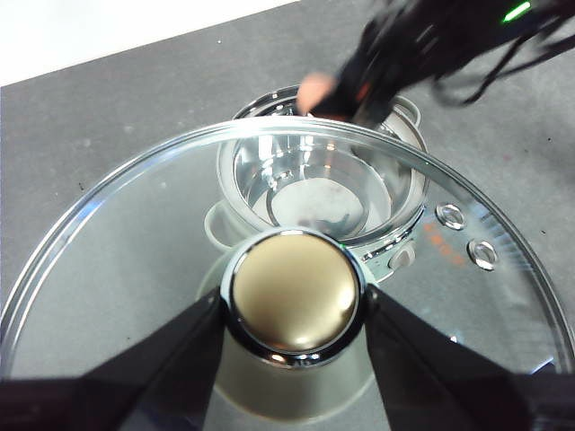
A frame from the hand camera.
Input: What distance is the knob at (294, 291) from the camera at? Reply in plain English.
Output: The knob at (294, 291) lies at roughly 117 millimetres from the camera.
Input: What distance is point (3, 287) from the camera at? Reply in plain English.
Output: Point (3, 287) lies at roughly 505 millimetres from the camera.
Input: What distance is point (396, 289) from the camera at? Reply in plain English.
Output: Point (396, 289) lies at roughly 512 millimetres from the camera.
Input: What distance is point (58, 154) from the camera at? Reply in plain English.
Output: Point (58, 154) lies at roughly 625 millimetres from the camera.
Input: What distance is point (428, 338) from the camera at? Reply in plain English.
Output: Point (428, 338) lies at roughly 93 millimetres from the camera.
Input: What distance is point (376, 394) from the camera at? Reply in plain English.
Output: Point (376, 394) lies at roughly 448 millimetres from the camera.
